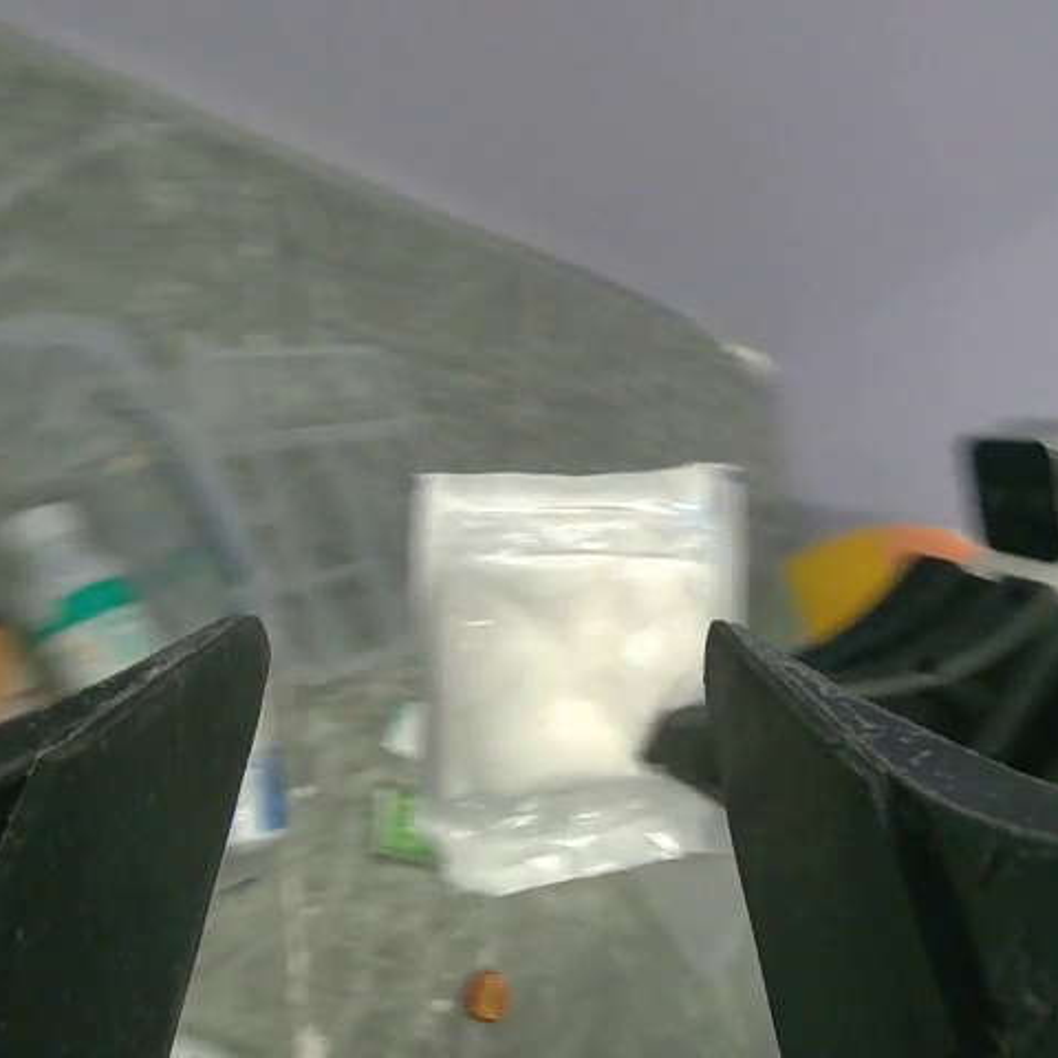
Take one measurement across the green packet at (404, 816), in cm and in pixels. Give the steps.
Physical size ≈ 4.0 cm
Opposite edges: (404, 787), (404, 860)
Size in the image = 860 - 787 = 73 px
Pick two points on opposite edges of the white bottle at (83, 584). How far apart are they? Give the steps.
Physical size ≈ 5.0 cm
Opposite edges: (24, 618), (118, 565)
Size in the image = √((118 - 24)² + (618 - 565)²) = 108 px
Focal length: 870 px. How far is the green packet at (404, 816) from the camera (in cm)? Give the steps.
Depth = focal length × physical size / size in the image = 870 × 4.0 / 73 = 47.7 cm
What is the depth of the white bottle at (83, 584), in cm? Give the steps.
Depth = focal length × physical size / size in the image = 870 × 5.0 / 108 = 40.3 cm
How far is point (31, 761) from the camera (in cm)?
8.3
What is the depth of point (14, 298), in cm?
46.2
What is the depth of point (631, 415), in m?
0.807
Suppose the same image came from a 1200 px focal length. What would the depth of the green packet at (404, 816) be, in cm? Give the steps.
Depth = focal length × physical size / size in the image = 1200 × 4.0 / 73 = 65.8 cm
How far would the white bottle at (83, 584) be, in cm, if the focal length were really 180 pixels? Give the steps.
Depth = focal length × physical size / size in the image = 180 × 5.0 / 108 = 8.3 cm
